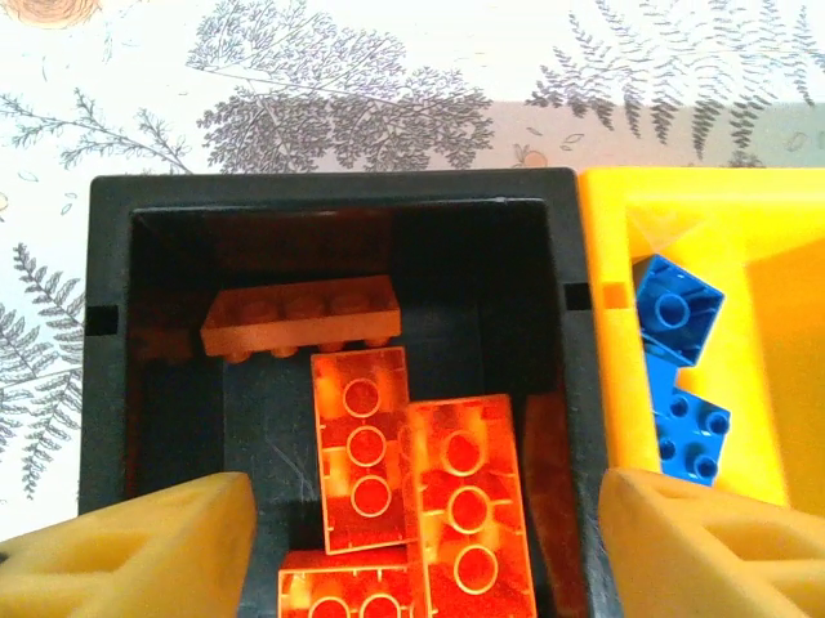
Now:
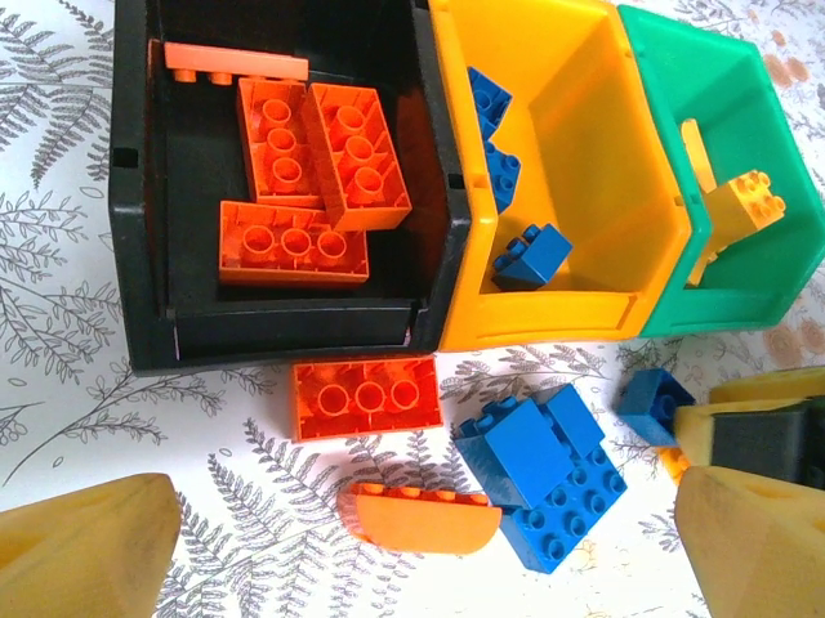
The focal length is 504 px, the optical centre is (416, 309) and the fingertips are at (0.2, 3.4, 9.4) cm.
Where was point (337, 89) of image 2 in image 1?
[445, 406]
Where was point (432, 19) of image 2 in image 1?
[595, 322]
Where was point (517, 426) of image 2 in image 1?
out of view
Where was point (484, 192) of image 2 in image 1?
out of view
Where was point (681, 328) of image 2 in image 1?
out of view
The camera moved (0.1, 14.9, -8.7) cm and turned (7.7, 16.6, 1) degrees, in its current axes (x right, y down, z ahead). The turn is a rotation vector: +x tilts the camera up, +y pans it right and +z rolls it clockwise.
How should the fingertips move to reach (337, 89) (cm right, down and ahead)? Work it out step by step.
Match in image 1: (445, 406)
Lens distortion: small
Without the rotation = (445, 406) rotated by (-7.7, -16.6, -1) degrees = (297, 483)
Disparity in y = 483 - 89 = 394 px
Pixels from centre = 483 - 309 = 174 px
Depth = (focal length × move down - pixels from centre × move ahead) / disparity = (504 × 14.9 - 174 × (-8.7)) / 394 = (7509.6 - (-1513.8)) / 394 = 9023.4 / 394 = 22.9 cm
Right of the camera ≈ -3.7 cm
Down from the camera ≈ -10.1 cm
From the fingertips = (right, down, depth) - fingertips = (-3.7, -10.1, 22.9) - (0.2, 3.4, 9.4) = (-3.9, -13.5, 13.5) cm
Is that point where the fingertips would close? no
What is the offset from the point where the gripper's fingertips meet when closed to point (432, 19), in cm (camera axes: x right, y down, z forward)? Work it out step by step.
Match in image 1: (595, 322)
Lens distortion: small
Without the rotation = (595, 322) rotated by (-7.7, -16.6, -1) degrees = (444, 386)
Disparity in y = 386 - 19 = 367 px
Pixels from centre = 386 - 309 = 77 px
Depth = (focal length × move down - pixels from centre × move ahead) / disparity = (504 × 14.9 - 77 × (-8.7)) / 367 = (7509.6 - (-669.9)) / 367 = 8179.5 / 367 = 22.3 cm
Right of the camera ≈ 0.7 cm
Down from the camera ≈ -13.0 cm
From the fingertips = (right, down, depth) - fingertips = (0.7, -13.0, 22.3) - (0.2, 3.4, 9.4) = (0.5, -16.4, 12.9) cm
Is that point where the fingertips would close? no
